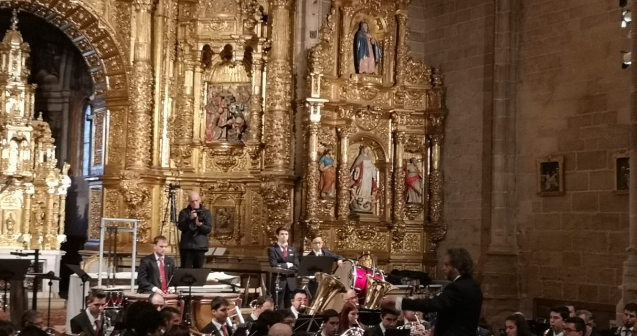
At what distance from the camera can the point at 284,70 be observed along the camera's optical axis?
1814 cm

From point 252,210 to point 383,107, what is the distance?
3.34 metres

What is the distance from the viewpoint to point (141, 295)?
11406 millimetres

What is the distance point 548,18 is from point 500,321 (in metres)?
5.71

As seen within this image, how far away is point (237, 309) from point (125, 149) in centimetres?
735

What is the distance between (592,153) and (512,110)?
2.00 meters

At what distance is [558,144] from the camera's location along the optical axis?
57.1 feet

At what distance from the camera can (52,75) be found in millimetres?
21547

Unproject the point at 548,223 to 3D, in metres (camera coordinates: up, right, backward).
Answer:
(-1.01, 4.21, -17.42)

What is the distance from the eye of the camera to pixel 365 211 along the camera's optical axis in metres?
18.9

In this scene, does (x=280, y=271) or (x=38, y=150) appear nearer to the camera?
(x=280, y=271)

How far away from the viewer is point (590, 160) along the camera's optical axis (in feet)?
54.9

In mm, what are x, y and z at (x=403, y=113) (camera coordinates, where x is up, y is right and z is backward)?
(1096, 1715, -19156)

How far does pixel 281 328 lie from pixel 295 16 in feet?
40.9

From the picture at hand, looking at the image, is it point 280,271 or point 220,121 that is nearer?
point 280,271

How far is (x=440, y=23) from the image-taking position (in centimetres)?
1997

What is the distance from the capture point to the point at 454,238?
19.1 metres

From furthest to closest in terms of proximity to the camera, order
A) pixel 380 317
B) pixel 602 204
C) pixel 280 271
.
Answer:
pixel 602 204
pixel 280 271
pixel 380 317

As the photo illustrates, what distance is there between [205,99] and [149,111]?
1376 millimetres

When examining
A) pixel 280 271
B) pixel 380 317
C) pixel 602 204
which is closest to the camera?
pixel 380 317

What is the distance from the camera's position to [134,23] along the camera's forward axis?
58.5ft

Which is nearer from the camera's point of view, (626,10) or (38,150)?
(626,10)

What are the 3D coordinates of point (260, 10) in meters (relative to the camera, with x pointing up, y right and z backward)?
(3.08, -1.13, -18.67)
